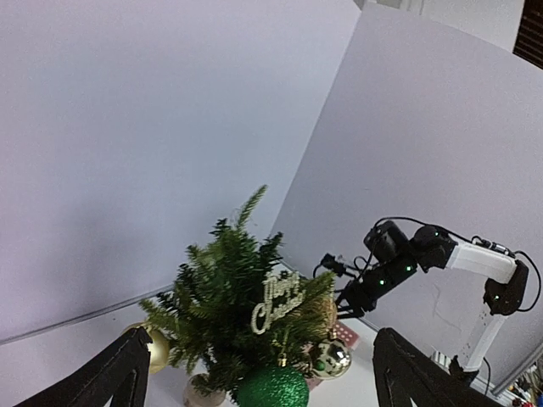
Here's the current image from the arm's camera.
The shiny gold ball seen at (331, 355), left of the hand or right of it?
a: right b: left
a
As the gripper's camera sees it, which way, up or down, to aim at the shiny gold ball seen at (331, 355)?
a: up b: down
b
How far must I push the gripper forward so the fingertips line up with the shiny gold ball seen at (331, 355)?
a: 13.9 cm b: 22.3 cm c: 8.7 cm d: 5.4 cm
a
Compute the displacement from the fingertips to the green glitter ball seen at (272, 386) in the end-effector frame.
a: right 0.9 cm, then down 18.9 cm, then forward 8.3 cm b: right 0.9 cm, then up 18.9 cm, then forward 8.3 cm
a
